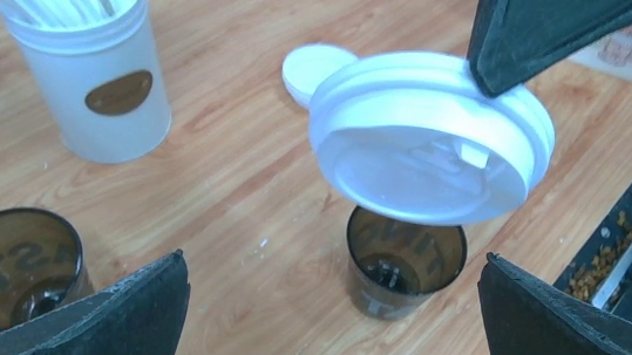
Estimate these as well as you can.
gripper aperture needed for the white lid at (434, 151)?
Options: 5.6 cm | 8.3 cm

8.3 cm

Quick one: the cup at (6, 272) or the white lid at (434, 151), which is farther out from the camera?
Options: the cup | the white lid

the cup

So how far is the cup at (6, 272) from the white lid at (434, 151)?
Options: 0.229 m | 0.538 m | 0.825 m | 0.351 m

0.351 m

